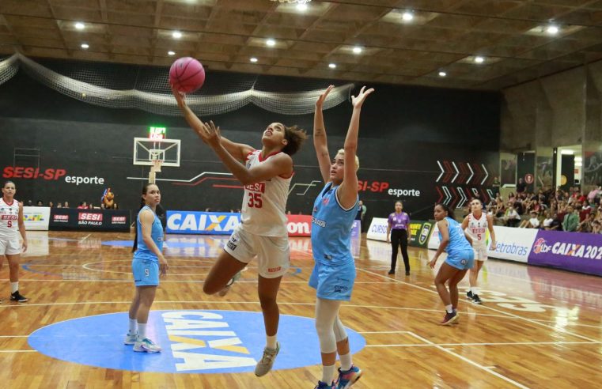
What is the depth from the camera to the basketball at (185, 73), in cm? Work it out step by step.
Edge pixels: (186, 56), (186, 93)
Real span across the view ≈ 28.2 cm
Span in the image = 93 − 56 = 37 px
Focal length ≈ 600 px
Depth = focal length × real span / span in the image = 600 × 28.2 / 37 = 457.3 cm
